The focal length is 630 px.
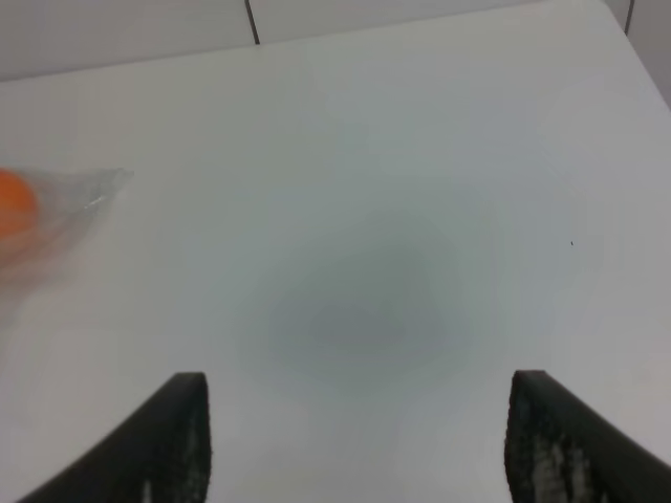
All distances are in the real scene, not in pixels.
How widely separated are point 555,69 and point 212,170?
0.321 m

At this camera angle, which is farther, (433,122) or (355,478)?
(433,122)

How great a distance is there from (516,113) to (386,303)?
0.738 ft

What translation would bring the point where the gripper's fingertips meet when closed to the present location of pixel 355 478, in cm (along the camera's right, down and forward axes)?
(0.8, 9.4, 23.5)

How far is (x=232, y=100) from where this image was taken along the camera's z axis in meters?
0.617

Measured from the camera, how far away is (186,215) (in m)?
0.518

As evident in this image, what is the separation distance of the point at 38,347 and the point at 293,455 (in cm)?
20.8

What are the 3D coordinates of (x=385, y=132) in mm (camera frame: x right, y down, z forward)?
(45, -107, 552)

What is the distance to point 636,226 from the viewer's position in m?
0.444

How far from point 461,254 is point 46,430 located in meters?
0.298

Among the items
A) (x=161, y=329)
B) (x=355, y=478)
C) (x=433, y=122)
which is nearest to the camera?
(x=355, y=478)

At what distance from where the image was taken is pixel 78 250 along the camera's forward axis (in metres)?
0.507

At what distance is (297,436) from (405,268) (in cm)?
14.2

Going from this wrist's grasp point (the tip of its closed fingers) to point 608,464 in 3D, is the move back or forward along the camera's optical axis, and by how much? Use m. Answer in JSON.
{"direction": "back", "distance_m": 0.036}

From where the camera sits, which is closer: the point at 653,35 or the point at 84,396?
the point at 84,396

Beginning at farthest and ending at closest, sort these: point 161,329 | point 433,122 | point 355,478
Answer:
point 433,122
point 161,329
point 355,478

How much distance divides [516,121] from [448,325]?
0.217 m

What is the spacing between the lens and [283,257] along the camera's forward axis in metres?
0.472

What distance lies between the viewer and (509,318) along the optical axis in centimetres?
41.0

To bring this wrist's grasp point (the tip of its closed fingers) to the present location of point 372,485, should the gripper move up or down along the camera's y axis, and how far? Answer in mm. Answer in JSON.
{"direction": "down", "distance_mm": 96}

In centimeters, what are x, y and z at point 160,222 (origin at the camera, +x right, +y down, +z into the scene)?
(-14.0, -2.6, 51.6)

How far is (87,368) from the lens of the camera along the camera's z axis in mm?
431

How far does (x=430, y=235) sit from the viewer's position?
46.6cm

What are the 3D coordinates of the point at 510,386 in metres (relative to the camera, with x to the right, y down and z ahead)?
(0.105, 0.078, 0.377)

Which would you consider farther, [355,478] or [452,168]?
[452,168]

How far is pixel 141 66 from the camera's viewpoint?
0.681 meters

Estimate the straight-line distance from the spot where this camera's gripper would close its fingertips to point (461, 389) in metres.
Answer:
0.275
